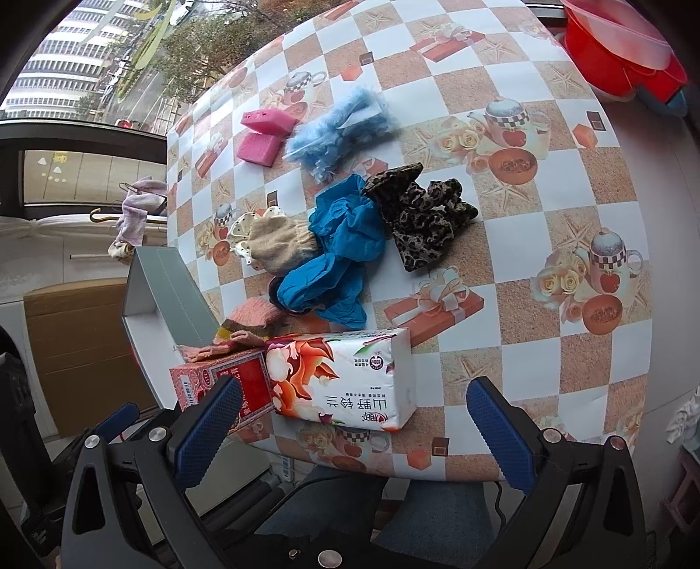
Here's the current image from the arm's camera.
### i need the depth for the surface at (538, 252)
From where the picture was taken, the surface at (538, 252) is about 21.3 cm away.

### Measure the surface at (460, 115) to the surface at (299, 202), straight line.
In the real scene, the surface at (460, 115) and the surface at (299, 202) are separated by 22.5 cm, point to point.

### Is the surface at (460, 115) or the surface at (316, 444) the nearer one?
Weighing the surface at (460, 115) against the surface at (316, 444) for camera distance, the nearer is the surface at (460, 115).

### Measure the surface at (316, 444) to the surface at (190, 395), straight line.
Between the surface at (316, 444) and the surface at (190, 395), the distance is 19.7 cm.

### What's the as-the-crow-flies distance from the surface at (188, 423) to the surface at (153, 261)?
Between the surface at (188, 423) and the surface at (153, 261), the distance is 47.0 cm.

